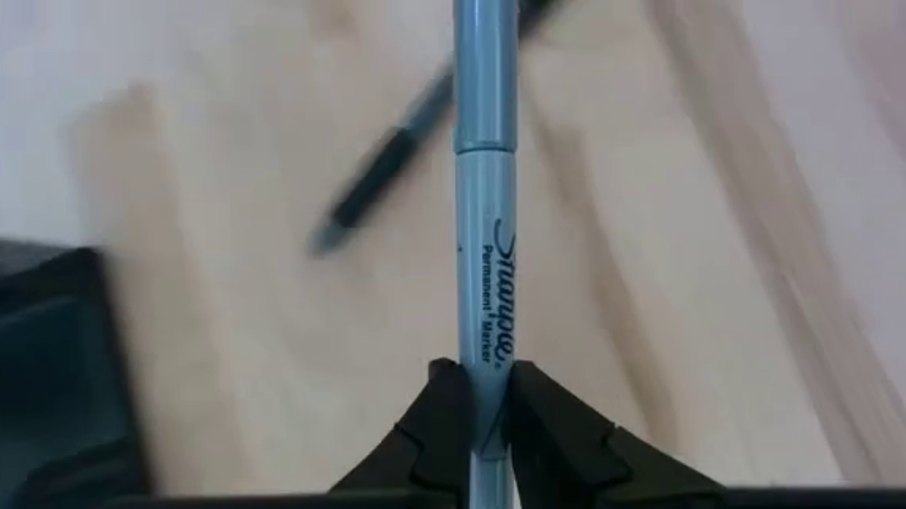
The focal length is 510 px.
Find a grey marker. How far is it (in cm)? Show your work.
Pixel: (479, 255)
Endpoints: (459, 284), (514, 284)
Size in pixels = 514 - 459 = 55 px
True size ≈ 1.0 cm
Depth = focal length × true size / size in pixels = 510 × 1.0 / 55 = 9.3 cm
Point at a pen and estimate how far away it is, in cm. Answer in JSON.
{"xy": [405, 139], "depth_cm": 18.1}
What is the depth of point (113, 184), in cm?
21.7
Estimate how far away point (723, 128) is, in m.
0.161
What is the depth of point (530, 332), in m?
0.172
